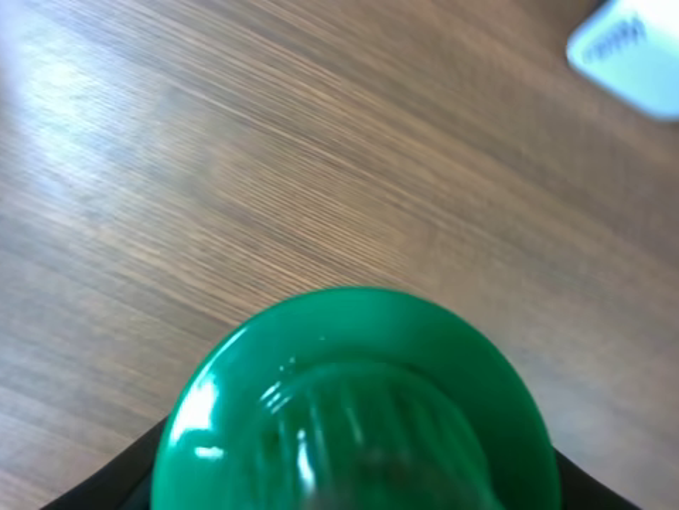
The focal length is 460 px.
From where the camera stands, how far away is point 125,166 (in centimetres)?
25.0

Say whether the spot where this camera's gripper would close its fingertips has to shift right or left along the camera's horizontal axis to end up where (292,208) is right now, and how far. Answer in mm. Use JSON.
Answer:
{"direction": "left", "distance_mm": 27}

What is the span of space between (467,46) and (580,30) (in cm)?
6.4

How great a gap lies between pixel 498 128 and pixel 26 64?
268mm

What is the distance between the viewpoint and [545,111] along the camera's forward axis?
285 mm

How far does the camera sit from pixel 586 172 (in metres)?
0.289

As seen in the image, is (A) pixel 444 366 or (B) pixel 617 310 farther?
(B) pixel 617 310

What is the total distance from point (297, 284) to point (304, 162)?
70 millimetres

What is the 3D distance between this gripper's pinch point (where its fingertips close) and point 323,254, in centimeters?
17.3

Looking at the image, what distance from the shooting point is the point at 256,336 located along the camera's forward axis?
69 millimetres

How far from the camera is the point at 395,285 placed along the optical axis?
10.63 inches

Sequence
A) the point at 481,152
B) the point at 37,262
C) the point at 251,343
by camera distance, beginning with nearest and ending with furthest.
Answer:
1. the point at 251,343
2. the point at 37,262
3. the point at 481,152

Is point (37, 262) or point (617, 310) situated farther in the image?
point (617, 310)

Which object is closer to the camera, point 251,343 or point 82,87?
point 251,343

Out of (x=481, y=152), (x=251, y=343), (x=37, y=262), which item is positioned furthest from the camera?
(x=481, y=152)

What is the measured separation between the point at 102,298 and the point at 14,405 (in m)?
0.071

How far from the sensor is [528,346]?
281 mm

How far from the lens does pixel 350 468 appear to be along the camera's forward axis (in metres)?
0.057

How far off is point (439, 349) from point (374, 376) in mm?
11

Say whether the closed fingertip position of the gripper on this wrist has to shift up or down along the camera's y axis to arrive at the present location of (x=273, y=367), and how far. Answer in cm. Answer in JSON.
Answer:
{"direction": "up", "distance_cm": 1.7}

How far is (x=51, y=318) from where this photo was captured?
243 mm

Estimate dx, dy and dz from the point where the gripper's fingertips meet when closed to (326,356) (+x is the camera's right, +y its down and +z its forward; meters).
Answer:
(-0.002, -0.019, -0.027)

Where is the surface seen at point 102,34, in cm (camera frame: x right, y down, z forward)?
(-12.9, -12.0, 24.9)

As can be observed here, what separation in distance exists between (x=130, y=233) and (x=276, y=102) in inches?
4.27

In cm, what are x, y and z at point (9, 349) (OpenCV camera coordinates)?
(-17.4, 5.0, 24.0)

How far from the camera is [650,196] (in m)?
0.295

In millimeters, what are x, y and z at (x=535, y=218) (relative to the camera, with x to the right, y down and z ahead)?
(121, -22, 283)
